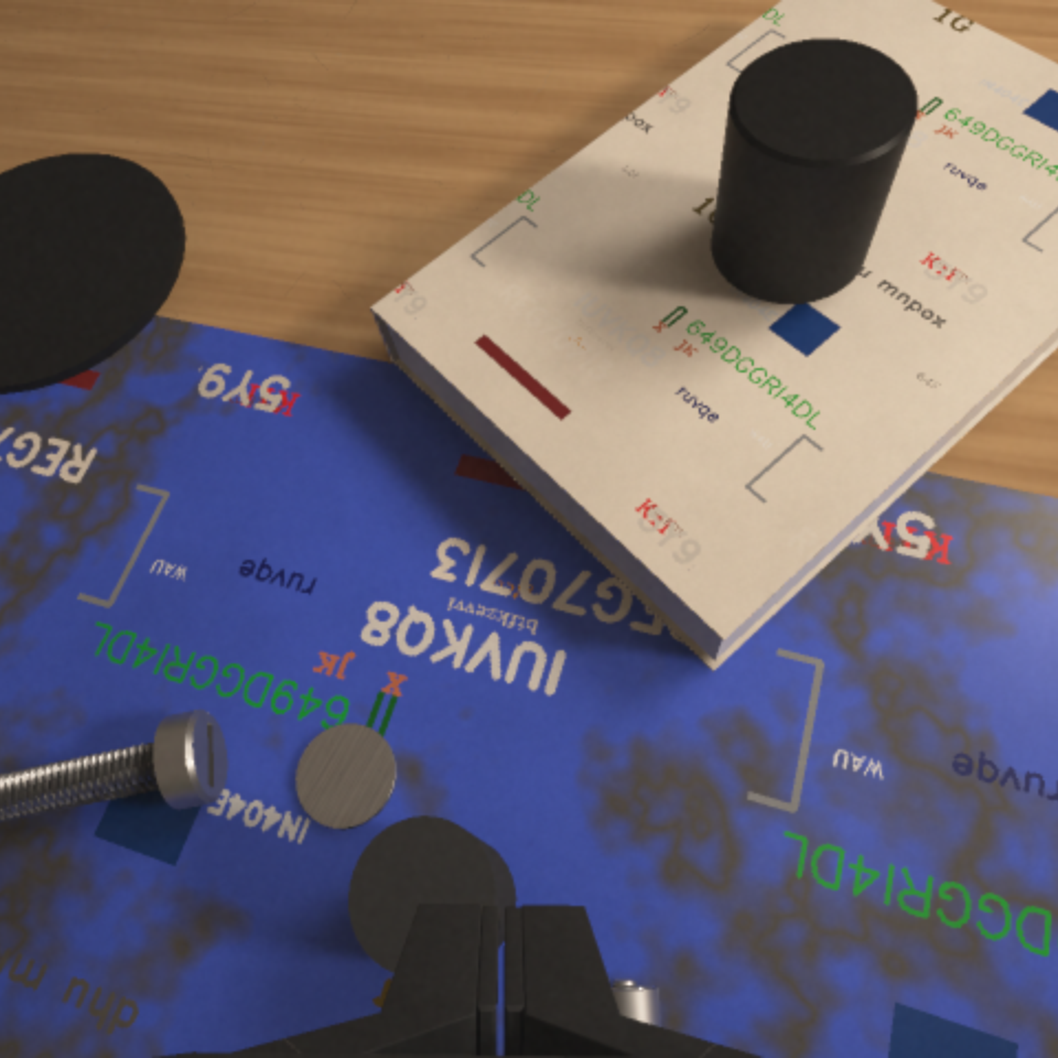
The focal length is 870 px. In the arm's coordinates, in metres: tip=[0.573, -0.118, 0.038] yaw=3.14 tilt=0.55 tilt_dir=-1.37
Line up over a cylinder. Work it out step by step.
Cylinder: at (422, 876)
Going straight down, the gripper lands at: (549, 935)
Gap right in the image ≈ -0.022 m
Gap up in the image ≈ 0.011 m
Image right, in the arm's axes = (cos(yaw), sin(yaw)) = (cos(3.14), sin(3.14)) = (-1.000, 0.002)
Image up, in the arm's axes = (-sin(yaw), cos(yaw)) = (-0.002, -1.000)
Move = gap right × image right + gap up × image up = -0.022 × (-1.000, 0.002) + 0.011 × (-0.002, -1.000) = (0.022, -0.011) m
Goal = tip + move = (0.573, -0.118) + (0.022, -0.011) = (0.595, -0.129) m
Distance to move = √(0.022² + (-0.011)²) = 0.025 m
Lined up to begin with (within 0.02 m)? 0.025 ≥ 0.02, so no
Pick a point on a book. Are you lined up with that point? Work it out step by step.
Book: at (772, 393)
Going straight down, the gripper lands at: (549, 935)
Gap right in the image ≈ 0.060 m
Gap up in the image ≈ 0.125 m
Image right, in the arm's axes = (cos(yaw), sin(yaw)) = (cos(3.14), sin(3.14)) = (-1.000, 0.002)
Image up, in the arm's axes = (-sin(yaw), cos(yaw)) = (-0.002, -1.000)
Move = gap right × image right + gap up × image up = 0.060 × (-1.000, 0.002) + 0.125 × (-0.002, -1.000) = (-0.060, -0.125) m
Goal = tip + move = (0.573, -0.118) + (-0.060, -0.125) = (0.513, -0.243) m
Distance to move = √((-0.060)² + (-0.125)²) = 0.139 m
Lined up (within 0.02 m)? 0.139 ≥ 0.02, so no
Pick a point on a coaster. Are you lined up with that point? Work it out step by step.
Coaster: at (40, 274)
Going straight down, the gripper lands at: (549, 935)
Gap right in the image ≈ -0.172 m
Gap up in the image ≈ 0.205 m
Image right, in the arm's axes = (cos(yaw), sin(yaw)) = (cos(3.14), sin(3.14)) = (-1.000, 0.002)
Image up, in the arm's axes = (-sin(yaw), cos(yaw)) = (-0.002, -1.000)
Move = gap right × image right + gap up × image up = -0.172 × (-1.000, 0.002) + 0.205 × (-0.002, -1.000) = (0.172, -0.205) m
Goal = tip + move = (0.573, -0.118) + (0.172, -0.205) = (0.745, -0.323) m
Distance to move = √(0.172² + (-0.205)²) = 0.268 m
Lined up (within 0.02 m)? 0.268 ≥ 0.02, so no
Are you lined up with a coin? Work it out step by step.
Coin: at (347, 776)
Going straight down, the gripper lands at: (549, 935)
Gap right in the image ≈ -0.050 m
Gap up in the image ≈ 0.036 m
Image right, in the arm's axes = (cos(yaw), sin(yaw)) = (cos(3.14), sin(3.14)) = (-1.000, 0.002)
Image up, in the arm's axes = (-sin(yaw), cos(yaw)) = (-0.002, -1.000)
Move = gap right × image right + gap up × image up = -0.050 × (-1.000, 0.002) + 0.036 × (-0.002, -1.000) = (0.050, -0.036) m
Goal = tip + move = (0.573, -0.118) + (0.050, -0.036) = (0.623, -0.154) m
Distance to move = √(0.050² + (-0.036)²) = 0.062 m
Lined up (within 0.02 m)? 0.062 ≥ 0.02, so no
